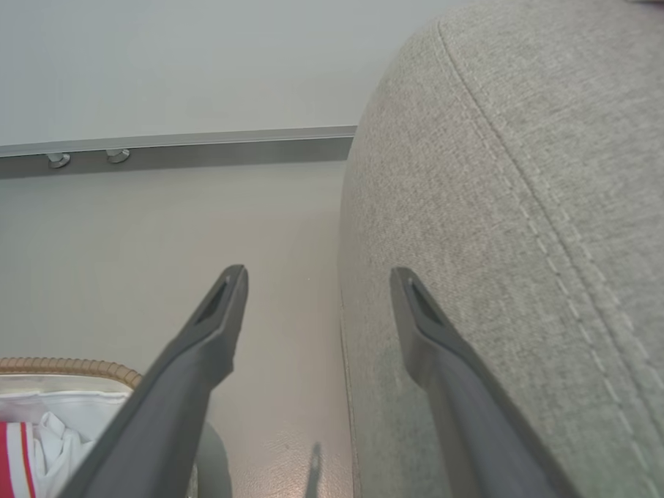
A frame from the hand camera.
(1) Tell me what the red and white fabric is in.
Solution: The red and white fabric is inside a container with a tan, ribbed rim.
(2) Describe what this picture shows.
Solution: Two open grey gripper fingers point toward a pale floor, with a stitched grey upholstered piece on the right, a container of cloth at the lower left and a white panel at the back.
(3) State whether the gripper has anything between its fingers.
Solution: The gripper's fingers are open and aren't holding anything.
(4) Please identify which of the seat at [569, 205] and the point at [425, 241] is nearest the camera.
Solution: The seat at [569, 205].
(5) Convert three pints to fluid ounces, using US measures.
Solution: Three US pints is 48 US fluid ounces.
